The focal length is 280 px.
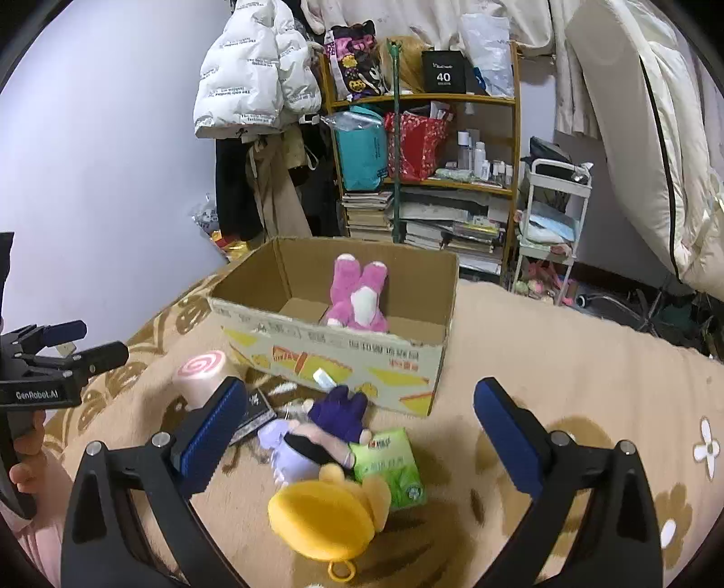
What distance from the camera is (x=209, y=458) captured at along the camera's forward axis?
0.068 metres

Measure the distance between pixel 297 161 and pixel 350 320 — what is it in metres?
0.970

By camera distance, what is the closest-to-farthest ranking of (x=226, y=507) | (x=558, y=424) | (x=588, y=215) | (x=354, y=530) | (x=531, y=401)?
(x=354, y=530)
(x=226, y=507)
(x=558, y=424)
(x=531, y=401)
(x=588, y=215)

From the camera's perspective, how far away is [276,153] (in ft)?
3.179

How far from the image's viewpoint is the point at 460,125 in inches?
36.77

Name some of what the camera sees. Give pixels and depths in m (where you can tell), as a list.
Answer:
- cardboard box (344, 358): 0.236 m
- pink sleeve (39, 543)

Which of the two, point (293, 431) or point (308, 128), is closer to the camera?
point (293, 431)

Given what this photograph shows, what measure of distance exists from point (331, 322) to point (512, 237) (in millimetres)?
871

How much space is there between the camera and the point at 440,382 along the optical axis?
29.1 cm

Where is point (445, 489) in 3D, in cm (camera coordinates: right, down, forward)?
(7.6, 16.8, 19.9)

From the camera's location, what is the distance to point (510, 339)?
1.072ft

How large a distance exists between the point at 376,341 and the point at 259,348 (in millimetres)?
143

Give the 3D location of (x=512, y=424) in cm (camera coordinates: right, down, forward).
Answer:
(4.8, 3.9, 7.2)

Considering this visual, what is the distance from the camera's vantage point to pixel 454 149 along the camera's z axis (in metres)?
0.913

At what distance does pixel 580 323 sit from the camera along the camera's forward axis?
0.331m

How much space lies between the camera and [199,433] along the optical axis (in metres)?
0.067

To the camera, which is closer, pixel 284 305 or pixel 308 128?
pixel 284 305

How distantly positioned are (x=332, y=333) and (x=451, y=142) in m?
1.000
